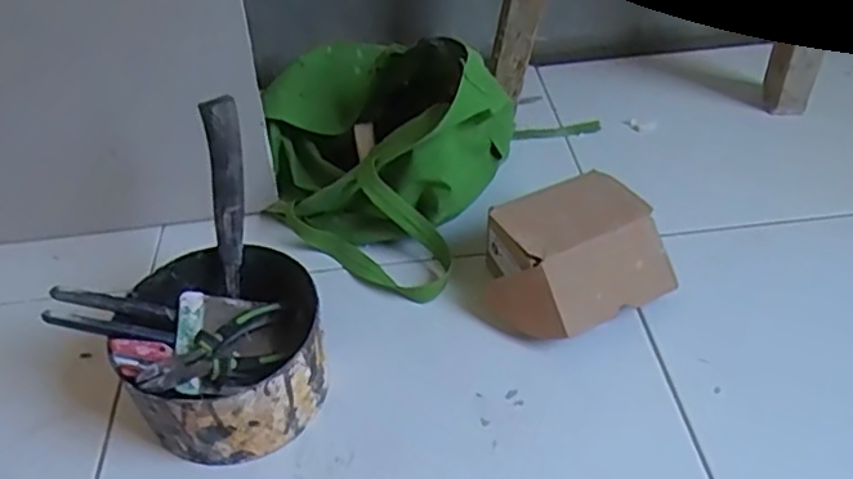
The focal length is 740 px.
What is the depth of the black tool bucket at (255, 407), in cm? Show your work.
Edge pixels: (214, 247), (214, 464)
Actual span ≈ 19.2 cm
Apparent span = 464 - 247 = 217 px
Depth = focal length × actual span / apparent span = 740 × 19.2 / 217 = 65.5 cm
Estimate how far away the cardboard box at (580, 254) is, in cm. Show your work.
Edge pixels: (484, 298), (659, 234)
Actual span ≈ 18.3 cm
Apparent span = √((659 - 484)² + (298 - 234)²) = 186 px
Depth = focal length × actual span / apparent span = 740 × 18.3 / 186 = 72.8 cm
